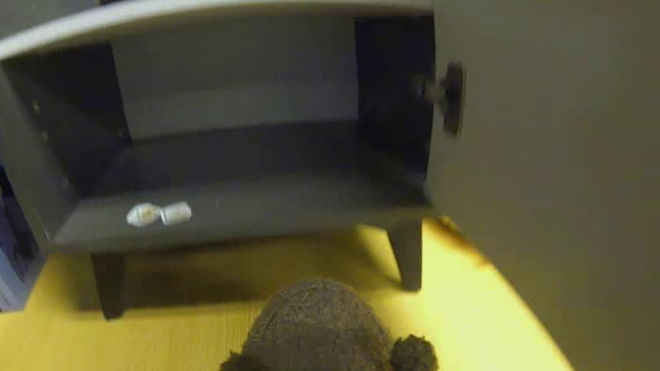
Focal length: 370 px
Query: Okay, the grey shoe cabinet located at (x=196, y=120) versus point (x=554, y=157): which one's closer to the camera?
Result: Point (x=554, y=157)
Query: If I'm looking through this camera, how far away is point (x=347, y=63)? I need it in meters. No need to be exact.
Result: 0.57 meters
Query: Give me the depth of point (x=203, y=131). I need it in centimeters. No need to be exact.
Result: 56 centimeters
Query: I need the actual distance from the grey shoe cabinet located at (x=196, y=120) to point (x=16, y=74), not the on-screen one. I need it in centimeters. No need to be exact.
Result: 34 centimeters
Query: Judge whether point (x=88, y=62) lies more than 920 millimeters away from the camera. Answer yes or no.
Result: No
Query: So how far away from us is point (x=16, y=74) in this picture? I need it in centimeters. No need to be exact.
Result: 22 centimeters
